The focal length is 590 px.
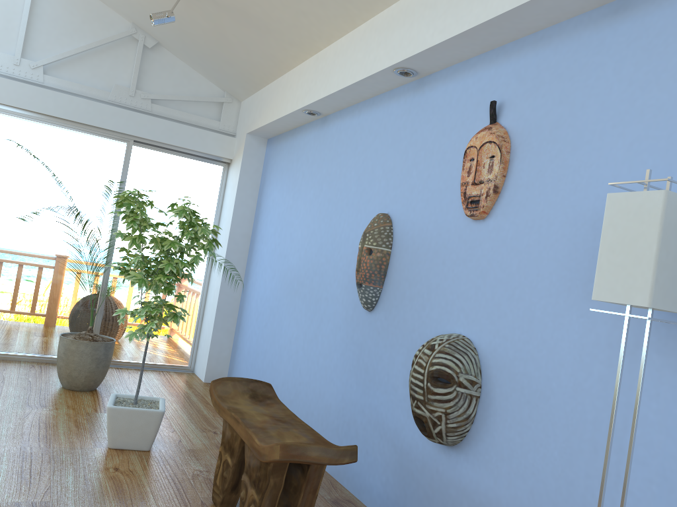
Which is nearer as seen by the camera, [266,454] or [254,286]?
[266,454]

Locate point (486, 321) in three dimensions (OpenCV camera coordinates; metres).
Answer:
(0.59, 0.27, 2.34)

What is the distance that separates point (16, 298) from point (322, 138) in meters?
2.81

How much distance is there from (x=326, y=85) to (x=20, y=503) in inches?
108

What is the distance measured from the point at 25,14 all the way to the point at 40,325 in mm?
2492

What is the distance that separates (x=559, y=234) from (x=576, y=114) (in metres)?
0.44

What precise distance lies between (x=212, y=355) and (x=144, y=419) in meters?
1.98

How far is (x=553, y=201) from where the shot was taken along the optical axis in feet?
7.01

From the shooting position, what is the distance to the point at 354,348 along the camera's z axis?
326 cm

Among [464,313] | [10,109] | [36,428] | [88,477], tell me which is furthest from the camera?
[10,109]

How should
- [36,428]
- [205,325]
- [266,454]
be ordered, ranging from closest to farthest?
[266,454] → [36,428] → [205,325]

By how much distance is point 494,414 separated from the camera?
223cm

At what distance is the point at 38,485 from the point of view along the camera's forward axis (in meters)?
2.52

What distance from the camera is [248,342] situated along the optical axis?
480cm

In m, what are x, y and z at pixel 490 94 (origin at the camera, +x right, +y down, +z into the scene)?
(0.66, -0.69, 2.55)

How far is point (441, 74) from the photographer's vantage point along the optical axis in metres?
2.92

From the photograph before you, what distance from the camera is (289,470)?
239cm

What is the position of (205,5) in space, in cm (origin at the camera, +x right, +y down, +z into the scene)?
(-93, -174, 410)

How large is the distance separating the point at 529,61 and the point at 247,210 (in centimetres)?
324

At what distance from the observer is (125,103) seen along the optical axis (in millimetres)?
5015

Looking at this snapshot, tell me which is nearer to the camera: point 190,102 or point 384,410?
point 384,410

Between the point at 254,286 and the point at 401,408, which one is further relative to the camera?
the point at 254,286

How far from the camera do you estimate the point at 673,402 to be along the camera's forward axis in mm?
1628
